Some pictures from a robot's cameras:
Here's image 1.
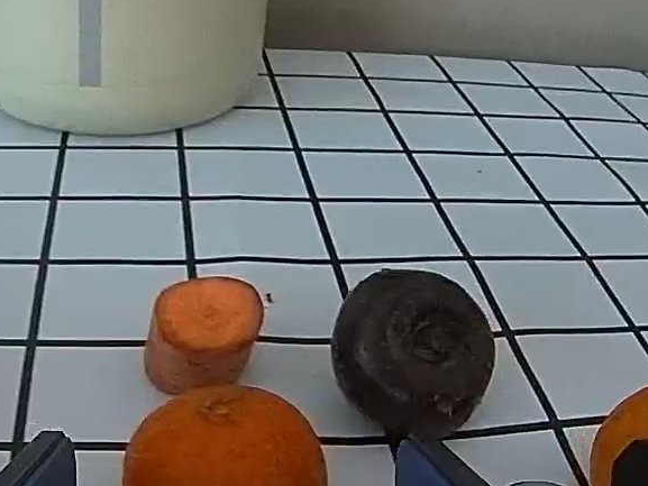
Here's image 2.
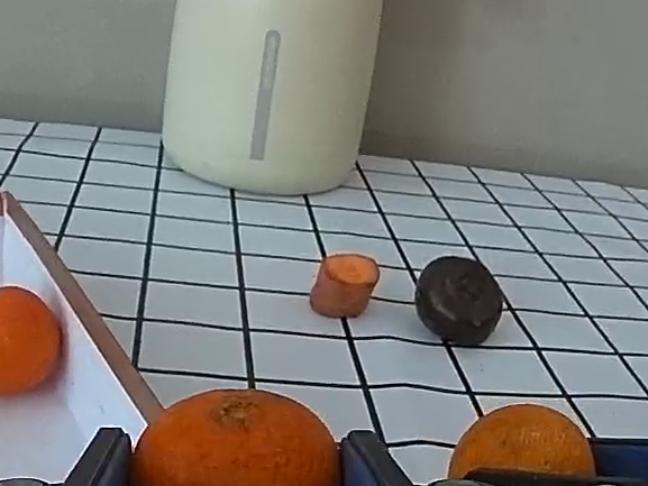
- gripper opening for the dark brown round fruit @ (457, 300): 4 cm.
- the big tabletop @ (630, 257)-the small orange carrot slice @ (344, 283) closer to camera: The small orange carrot slice.
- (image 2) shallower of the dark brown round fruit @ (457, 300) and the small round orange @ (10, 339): The small round orange.
